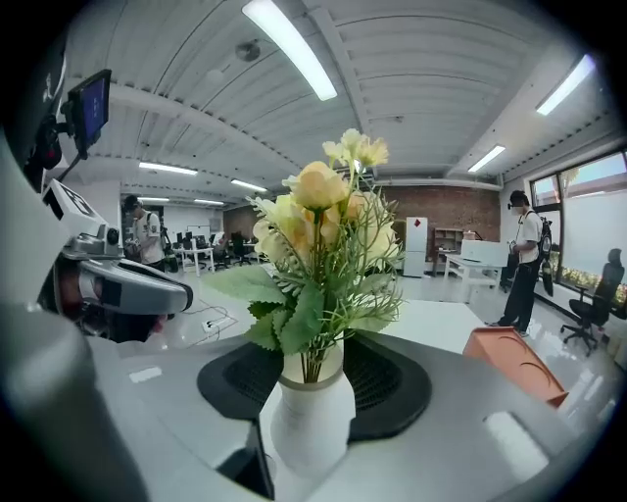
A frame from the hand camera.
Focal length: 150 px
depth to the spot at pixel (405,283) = 289 cm.
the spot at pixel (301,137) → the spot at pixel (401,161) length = 232 cm.
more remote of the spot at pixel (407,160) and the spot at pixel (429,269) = The spot at pixel (429,269).
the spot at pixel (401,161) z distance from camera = 281 cm.
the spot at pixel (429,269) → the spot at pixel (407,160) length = 284 cm.
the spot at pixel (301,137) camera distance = 224 cm.
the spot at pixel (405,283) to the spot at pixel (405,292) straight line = 52 cm.
